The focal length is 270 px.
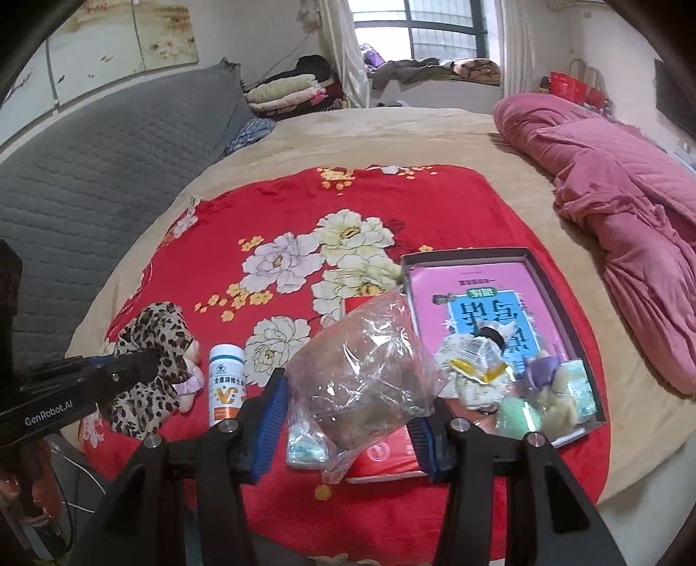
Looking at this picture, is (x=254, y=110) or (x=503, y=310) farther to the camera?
(x=254, y=110)

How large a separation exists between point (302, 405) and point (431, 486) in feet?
0.70

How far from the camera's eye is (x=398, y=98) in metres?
2.10

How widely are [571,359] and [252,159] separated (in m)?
1.17

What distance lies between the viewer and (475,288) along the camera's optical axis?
1.193ft

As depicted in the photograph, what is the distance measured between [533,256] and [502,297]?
0.320ft

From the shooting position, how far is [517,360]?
11.02 inches

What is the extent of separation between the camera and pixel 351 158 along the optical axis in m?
0.77

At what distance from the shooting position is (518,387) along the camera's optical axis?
24.8 centimetres

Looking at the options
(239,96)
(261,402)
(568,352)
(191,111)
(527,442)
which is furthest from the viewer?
(239,96)

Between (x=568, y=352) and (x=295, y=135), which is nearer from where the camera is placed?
(x=568, y=352)

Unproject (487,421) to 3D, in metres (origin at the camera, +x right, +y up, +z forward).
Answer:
(0.148, -0.122, 0.231)

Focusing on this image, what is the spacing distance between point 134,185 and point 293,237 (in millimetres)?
729

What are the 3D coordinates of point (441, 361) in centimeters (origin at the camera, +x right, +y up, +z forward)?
(10.4, -6.2, 27.2)

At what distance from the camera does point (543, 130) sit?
555mm

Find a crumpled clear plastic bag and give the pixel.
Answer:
[360, 370]

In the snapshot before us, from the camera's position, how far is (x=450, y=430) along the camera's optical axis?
0.243ft

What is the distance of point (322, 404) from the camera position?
86 mm
